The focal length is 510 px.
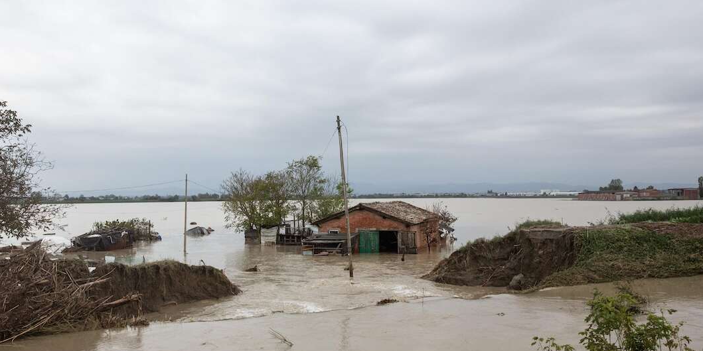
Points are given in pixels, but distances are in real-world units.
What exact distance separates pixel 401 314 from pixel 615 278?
797 centimetres

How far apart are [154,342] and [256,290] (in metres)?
9.39

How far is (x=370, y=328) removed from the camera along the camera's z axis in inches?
505

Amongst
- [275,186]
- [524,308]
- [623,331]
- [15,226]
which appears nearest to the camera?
[623,331]

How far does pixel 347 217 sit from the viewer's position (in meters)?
25.1

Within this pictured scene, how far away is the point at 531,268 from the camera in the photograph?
64.1 feet

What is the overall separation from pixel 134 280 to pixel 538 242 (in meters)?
14.5

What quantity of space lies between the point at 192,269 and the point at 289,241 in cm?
2807

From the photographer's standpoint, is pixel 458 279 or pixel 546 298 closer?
pixel 546 298

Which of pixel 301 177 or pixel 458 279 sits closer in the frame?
pixel 458 279

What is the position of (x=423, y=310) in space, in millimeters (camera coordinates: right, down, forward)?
(2110, 3936, 15120)

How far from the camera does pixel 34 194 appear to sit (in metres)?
21.6

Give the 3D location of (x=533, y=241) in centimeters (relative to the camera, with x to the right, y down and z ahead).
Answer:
(698, 252, 1989)

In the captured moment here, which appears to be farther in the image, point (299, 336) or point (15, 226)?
point (15, 226)

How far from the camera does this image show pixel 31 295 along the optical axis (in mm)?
12873

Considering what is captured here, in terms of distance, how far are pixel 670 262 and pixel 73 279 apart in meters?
19.3

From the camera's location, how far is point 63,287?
45.3 ft

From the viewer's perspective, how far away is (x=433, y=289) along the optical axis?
20.1m

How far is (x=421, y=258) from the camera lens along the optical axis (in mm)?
33704

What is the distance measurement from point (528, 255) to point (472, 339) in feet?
31.1

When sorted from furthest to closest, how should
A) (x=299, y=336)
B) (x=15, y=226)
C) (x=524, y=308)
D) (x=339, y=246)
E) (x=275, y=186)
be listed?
(x=275, y=186) → (x=339, y=246) → (x=15, y=226) → (x=524, y=308) → (x=299, y=336)

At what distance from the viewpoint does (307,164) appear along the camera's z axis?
52738 millimetres

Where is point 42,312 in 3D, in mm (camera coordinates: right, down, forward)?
(-7679, 3401, 12728)
